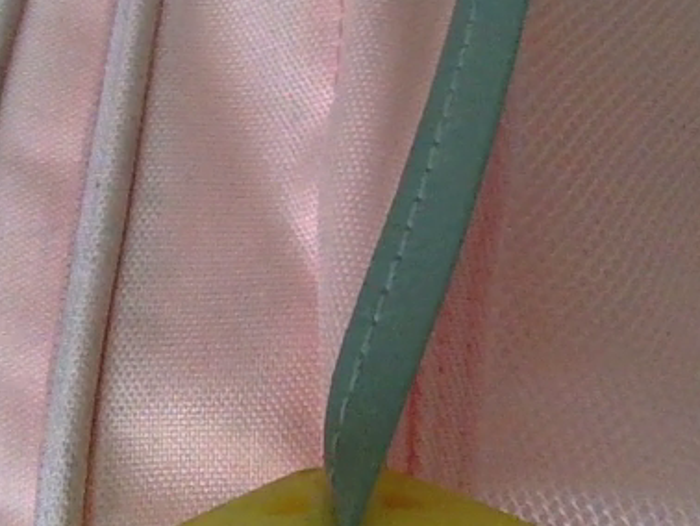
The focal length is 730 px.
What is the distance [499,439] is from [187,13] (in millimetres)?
89

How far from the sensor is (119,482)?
12.0cm

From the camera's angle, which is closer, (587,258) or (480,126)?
(480,126)

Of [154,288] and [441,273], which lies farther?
[154,288]

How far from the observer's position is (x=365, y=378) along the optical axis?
7.9 centimetres

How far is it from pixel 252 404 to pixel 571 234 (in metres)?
0.056

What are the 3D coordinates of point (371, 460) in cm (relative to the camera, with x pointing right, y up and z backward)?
(0.2, -2.1, -7.8)

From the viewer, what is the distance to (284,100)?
119 millimetres

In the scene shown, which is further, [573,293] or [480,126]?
[573,293]

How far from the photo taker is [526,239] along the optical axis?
0.108 metres

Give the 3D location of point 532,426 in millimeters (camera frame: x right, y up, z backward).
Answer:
(26, -24, -107)

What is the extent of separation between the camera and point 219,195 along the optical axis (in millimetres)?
123

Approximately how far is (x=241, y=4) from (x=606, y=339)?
8.2cm

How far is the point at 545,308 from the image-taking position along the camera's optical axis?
0.107 m

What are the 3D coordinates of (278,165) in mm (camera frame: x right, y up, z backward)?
(-12, 16, -119)

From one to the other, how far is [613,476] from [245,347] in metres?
0.059

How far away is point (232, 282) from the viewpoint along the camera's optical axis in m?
0.120

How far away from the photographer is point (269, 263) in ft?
0.389

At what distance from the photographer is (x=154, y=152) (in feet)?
0.412

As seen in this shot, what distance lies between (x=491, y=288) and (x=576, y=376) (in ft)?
0.060

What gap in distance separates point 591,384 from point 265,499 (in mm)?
53
